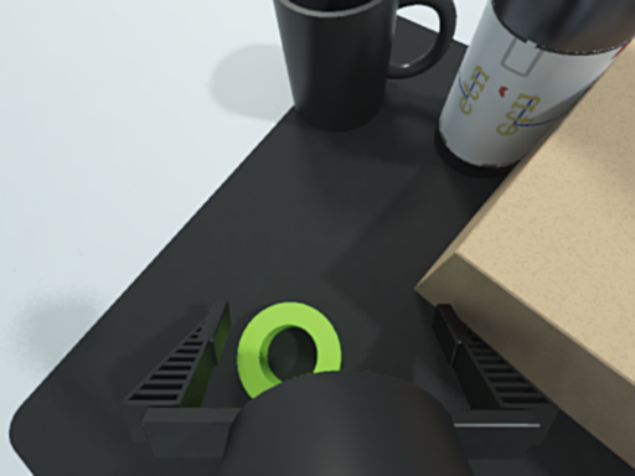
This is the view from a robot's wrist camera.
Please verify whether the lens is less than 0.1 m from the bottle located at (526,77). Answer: no
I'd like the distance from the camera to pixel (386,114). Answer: about 0.241 m
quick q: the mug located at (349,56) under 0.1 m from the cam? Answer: no
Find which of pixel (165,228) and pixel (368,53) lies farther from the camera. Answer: pixel (165,228)
